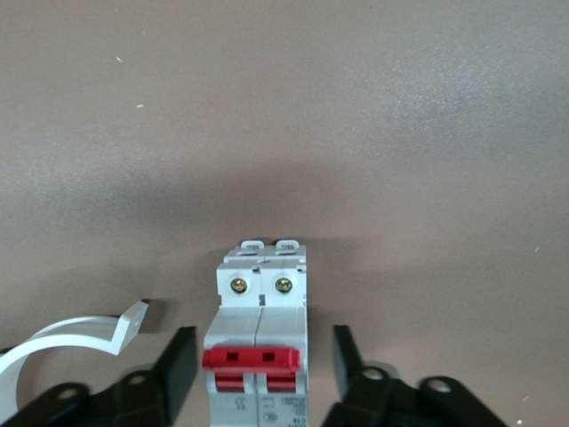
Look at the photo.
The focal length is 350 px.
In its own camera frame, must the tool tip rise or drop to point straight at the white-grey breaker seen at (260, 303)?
Up, in the image.
